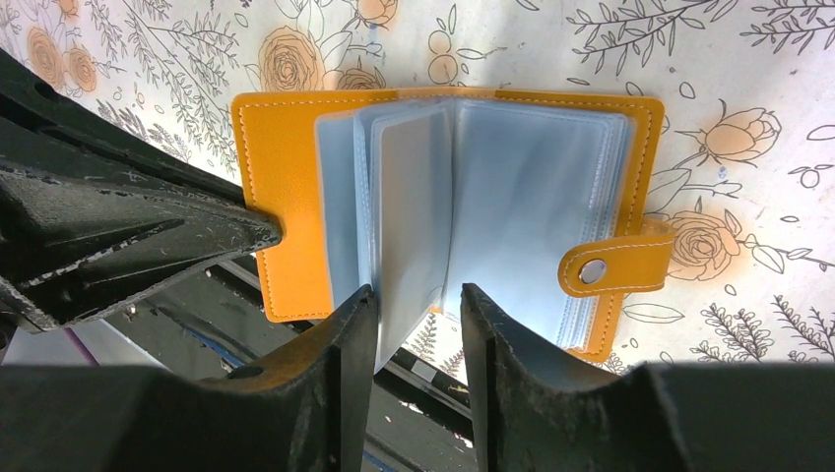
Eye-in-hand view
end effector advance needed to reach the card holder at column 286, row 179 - 3.6 cm.
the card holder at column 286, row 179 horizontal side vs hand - Left.
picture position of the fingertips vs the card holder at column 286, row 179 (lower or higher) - Lower.
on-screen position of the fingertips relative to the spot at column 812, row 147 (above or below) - Below.
